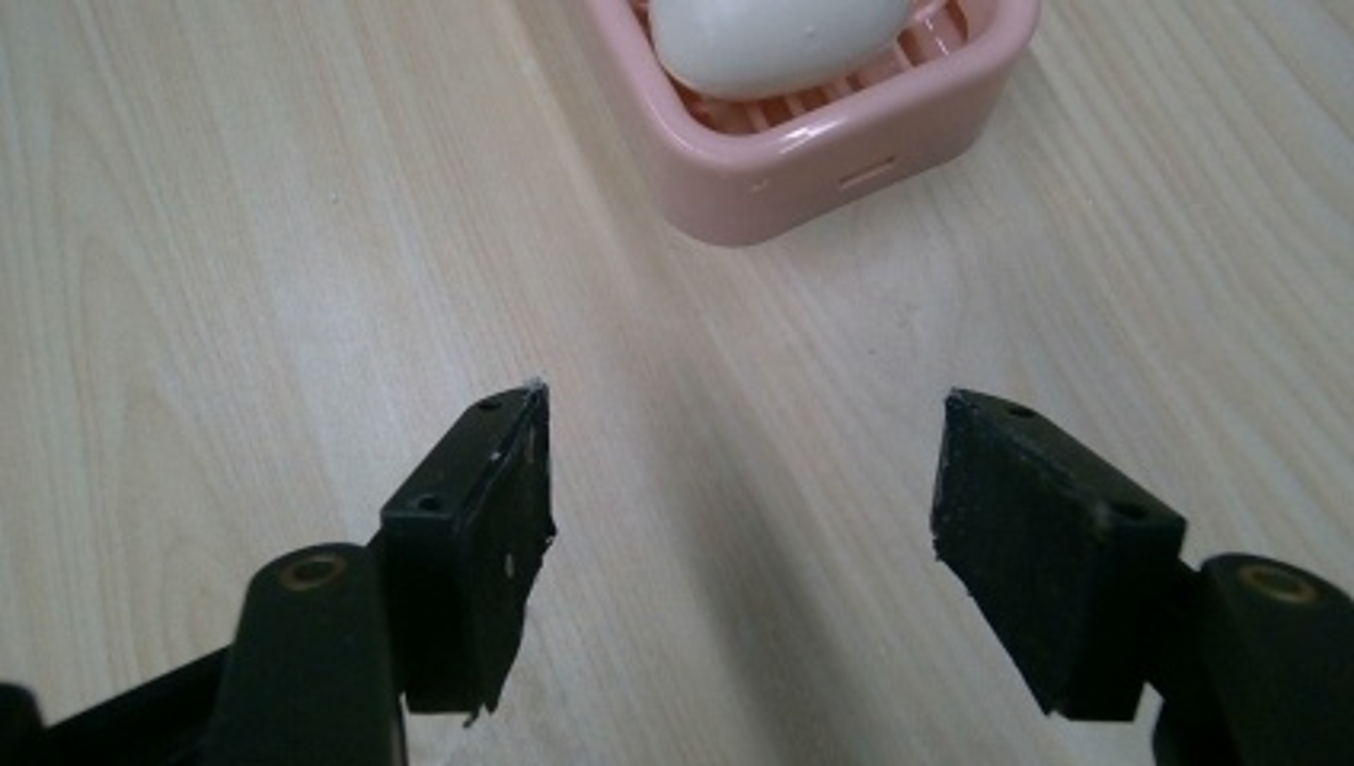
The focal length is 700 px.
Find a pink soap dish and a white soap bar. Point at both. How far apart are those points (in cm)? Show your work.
Pink soap dish: at (758, 164), depth: about 13.3 cm
White soap bar: at (745, 49), depth: about 12.9 cm
Gap in the image plane: about 2.0 cm
Depth gap = 13.3 - 12.9 = 0.4 cm
Total distance = sqrt(gap in the image plane^2 + depth gap^2) = sqrt(2.0^2 + 0.4^2) = 2.0 cm
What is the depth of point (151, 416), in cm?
16.3
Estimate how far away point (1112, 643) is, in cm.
6.8
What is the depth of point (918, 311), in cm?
15.8
